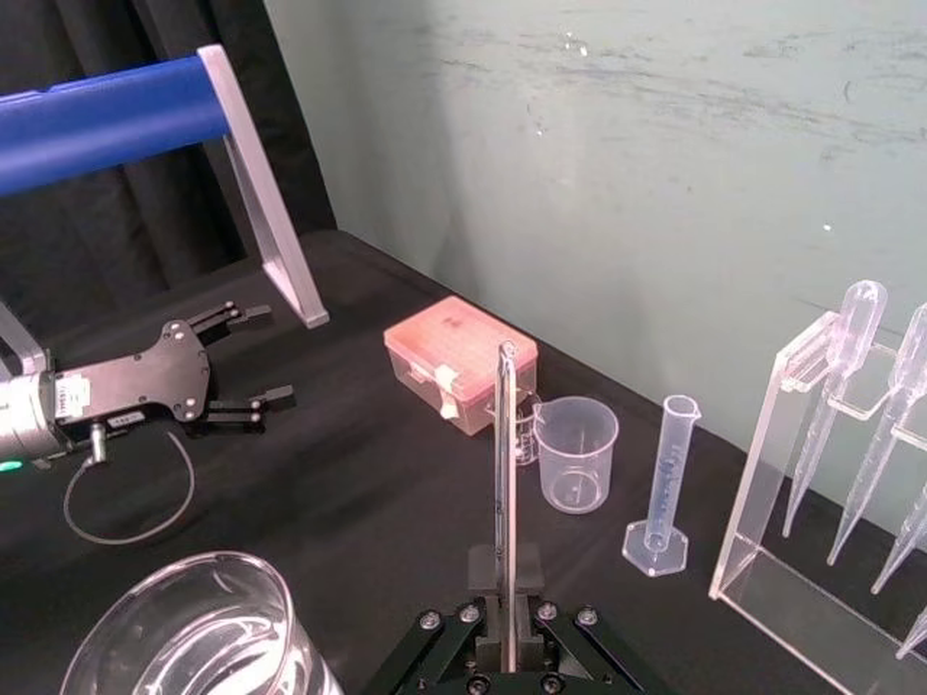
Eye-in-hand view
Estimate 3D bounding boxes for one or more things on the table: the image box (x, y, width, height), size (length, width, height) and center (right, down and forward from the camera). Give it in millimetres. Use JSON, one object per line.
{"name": "plastic graduated cylinder", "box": [623, 395, 78, 183], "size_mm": [39, 32, 130], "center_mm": [118, 84, 332]}
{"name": "clear plastic beaker", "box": [534, 397, 84, 117], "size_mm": [53, 52, 67], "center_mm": [80, 79, 399]}

